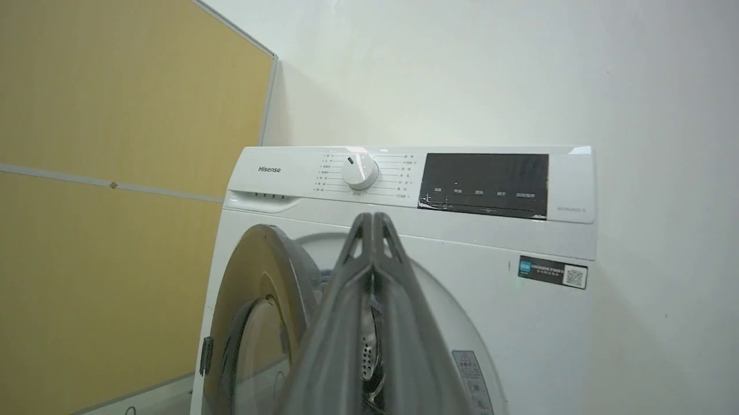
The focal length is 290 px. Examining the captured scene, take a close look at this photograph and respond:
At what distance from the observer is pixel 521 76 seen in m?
0.82

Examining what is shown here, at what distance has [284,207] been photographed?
0.51 meters

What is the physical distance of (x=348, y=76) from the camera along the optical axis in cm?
108.7

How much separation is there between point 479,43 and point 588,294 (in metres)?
0.85

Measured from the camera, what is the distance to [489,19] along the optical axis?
34.52 inches

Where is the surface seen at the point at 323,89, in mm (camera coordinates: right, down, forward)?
(-173, -461, 1129)

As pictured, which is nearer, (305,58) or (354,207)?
(354,207)

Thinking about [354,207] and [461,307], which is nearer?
[461,307]

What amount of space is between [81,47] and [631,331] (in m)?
1.56

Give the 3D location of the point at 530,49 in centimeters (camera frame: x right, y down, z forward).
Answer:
(48.0, -45.6, 81.3)

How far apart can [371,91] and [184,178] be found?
2.411 feet

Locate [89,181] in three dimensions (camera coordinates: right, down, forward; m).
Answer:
(-0.778, -0.067, 0.768)

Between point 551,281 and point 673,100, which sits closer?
point 551,281

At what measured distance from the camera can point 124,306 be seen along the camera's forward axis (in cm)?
87.4

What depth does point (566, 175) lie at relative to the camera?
333mm

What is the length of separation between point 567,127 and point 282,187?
752 millimetres

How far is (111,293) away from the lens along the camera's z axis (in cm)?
83.9

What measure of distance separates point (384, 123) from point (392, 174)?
0.62m

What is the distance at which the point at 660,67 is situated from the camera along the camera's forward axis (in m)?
0.63

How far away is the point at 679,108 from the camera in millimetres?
614

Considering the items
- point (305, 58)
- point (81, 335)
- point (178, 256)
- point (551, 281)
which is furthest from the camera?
point (305, 58)

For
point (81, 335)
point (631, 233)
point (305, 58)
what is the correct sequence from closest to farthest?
point (631, 233) < point (81, 335) < point (305, 58)

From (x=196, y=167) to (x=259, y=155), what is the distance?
0.62 m
